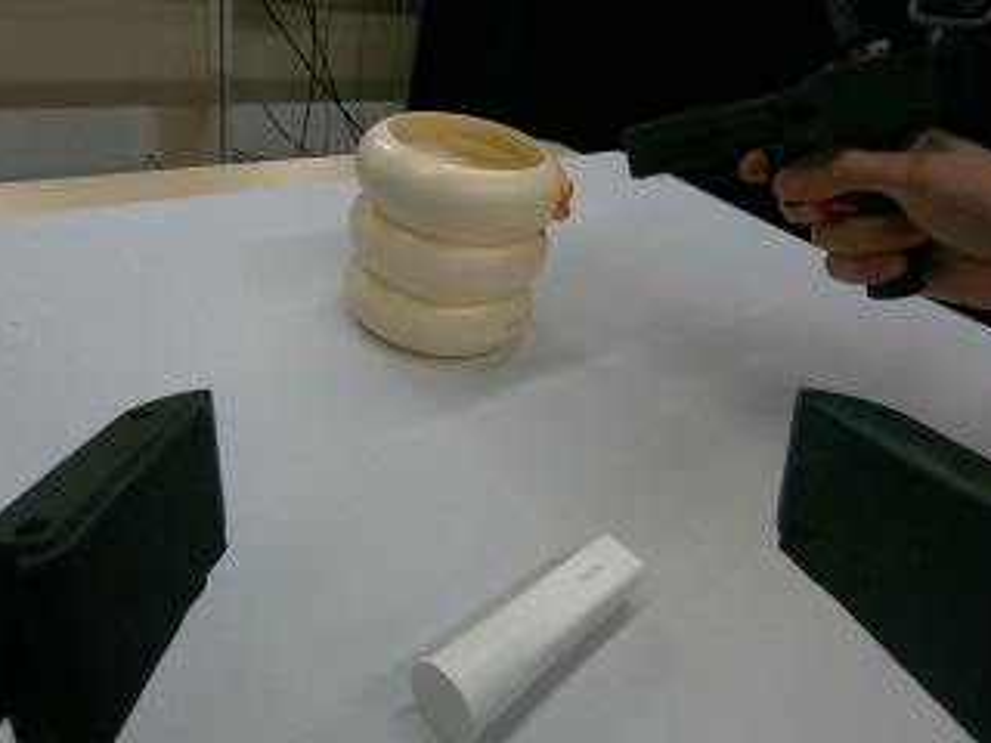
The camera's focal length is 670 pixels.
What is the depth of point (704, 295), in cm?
46.9
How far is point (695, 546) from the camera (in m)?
0.273
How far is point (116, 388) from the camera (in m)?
0.285
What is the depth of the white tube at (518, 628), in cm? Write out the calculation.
True span ≈ 2.3 cm
Edges: (499, 607), (552, 664)
Span in pixels = √((552 - 499)² + (664 - 607)²) = 78 px
Depth = focal length × true span / span in pixels = 670 × 2.3 / 78 = 19.8 cm
